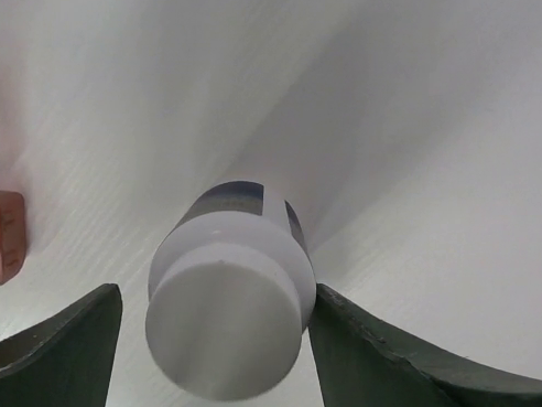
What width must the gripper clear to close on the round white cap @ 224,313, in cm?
3.8 centimeters
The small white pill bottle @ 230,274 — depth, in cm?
10.2 centimeters
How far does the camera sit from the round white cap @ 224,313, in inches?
4.2 inches
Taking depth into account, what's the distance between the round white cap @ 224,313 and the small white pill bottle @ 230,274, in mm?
11 millimeters
